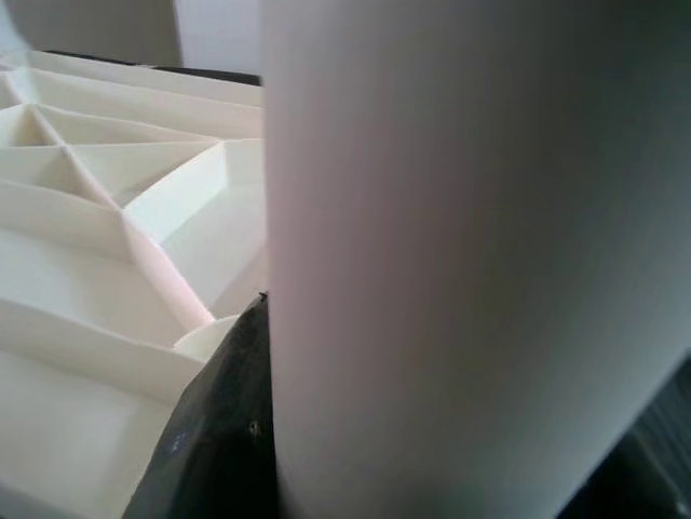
Measured from the camera, the surface at (344, 294) is 5 centimetres away.
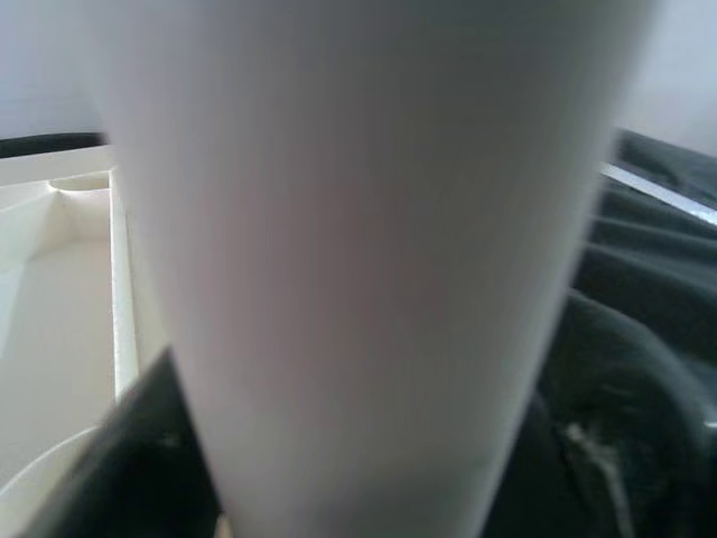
Measured from the camera, the surface at (620, 339) is 6 centimetres away.
